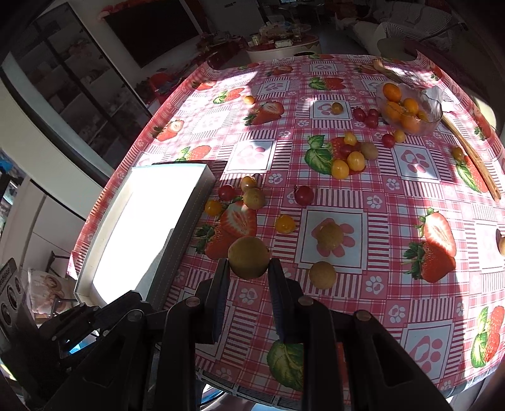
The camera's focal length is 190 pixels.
- The brownish-green round fruit at (x=253, y=197) or the tan fruit at (x=248, y=254), which one's closer?
= tan fruit
- Check whether the tan fruit at (x=248, y=254) measures more than 4.5 cm from side to side. (yes/no)
= No.
- Is the brownish-green round fruit at (x=253, y=197) small enough across to fit a 4 cm opening? (yes/no)
= Yes.
